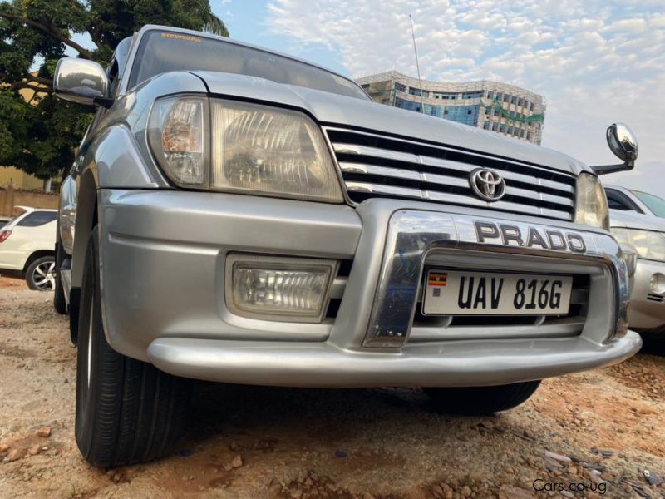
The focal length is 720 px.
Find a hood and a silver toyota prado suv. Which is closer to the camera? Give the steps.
Hood: pixel (388, 121), depth ≈ 223.8 cm
Silver toyota prado suv: pixel (312, 242), depth ≈ 194.3 cm
Depths: 194.3 < 223.8
Answer: silver toyota prado suv
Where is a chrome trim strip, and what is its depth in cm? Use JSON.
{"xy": [462, 237], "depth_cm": 205.3}
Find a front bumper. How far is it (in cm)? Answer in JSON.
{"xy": [374, 293], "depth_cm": 194.9}
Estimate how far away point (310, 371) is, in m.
1.886
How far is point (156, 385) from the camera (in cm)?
218.1
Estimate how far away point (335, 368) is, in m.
1.899
